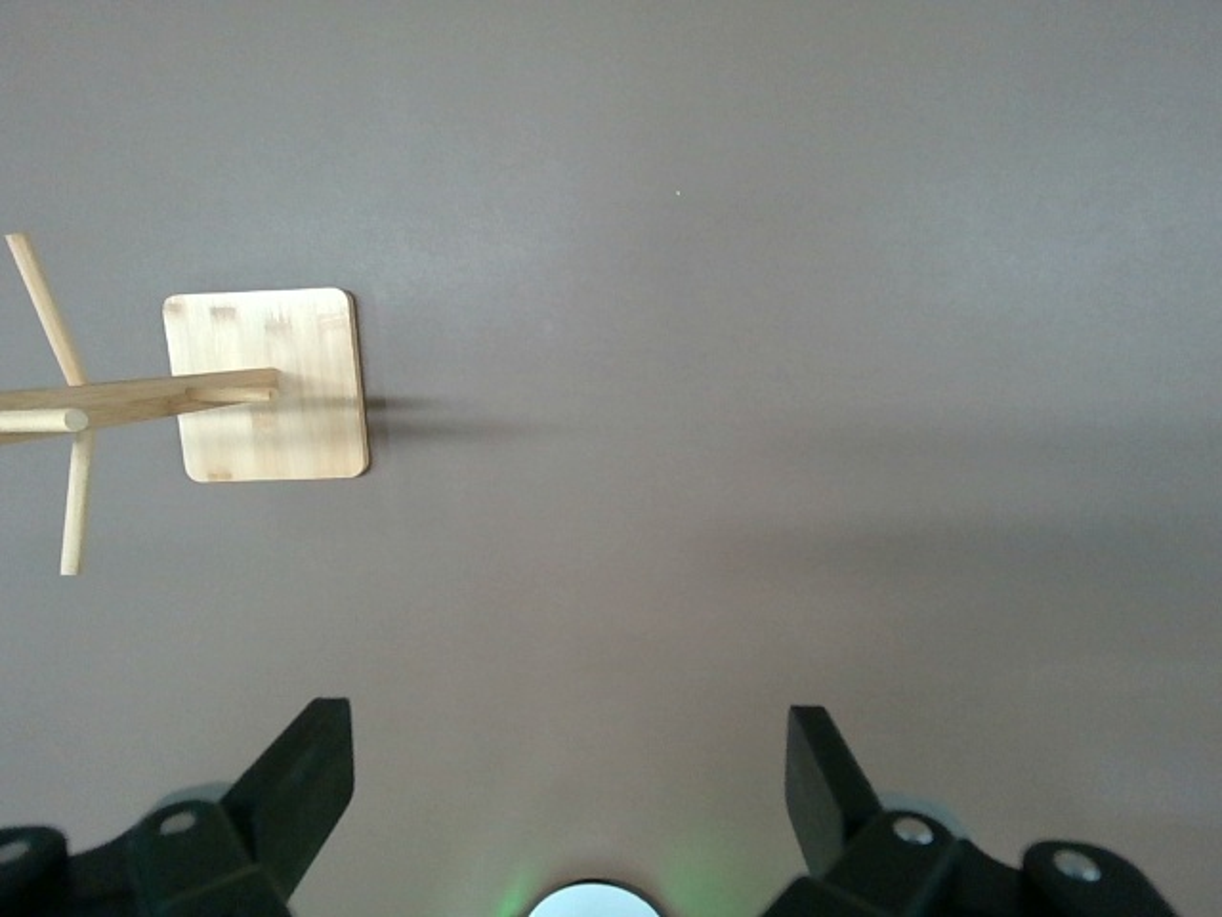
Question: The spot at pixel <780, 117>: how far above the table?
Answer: About 0.0 inches

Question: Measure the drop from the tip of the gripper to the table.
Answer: About 18.7 inches

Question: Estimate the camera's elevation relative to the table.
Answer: About 24.6 inches

